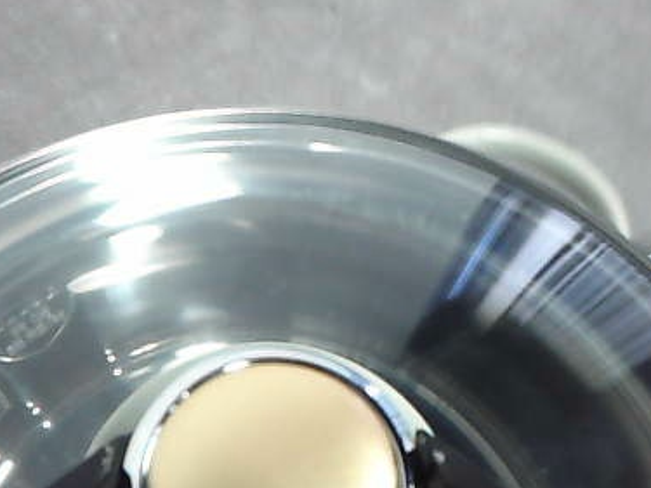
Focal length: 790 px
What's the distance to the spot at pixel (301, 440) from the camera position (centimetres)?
10.6 centimetres

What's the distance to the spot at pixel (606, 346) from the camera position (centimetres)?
18.1 centimetres

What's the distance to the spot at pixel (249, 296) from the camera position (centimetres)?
19.7 centimetres

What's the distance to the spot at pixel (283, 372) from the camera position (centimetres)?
11.2 centimetres

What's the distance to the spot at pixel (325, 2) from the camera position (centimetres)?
45.6 centimetres

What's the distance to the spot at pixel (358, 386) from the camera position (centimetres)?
11.3 centimetres

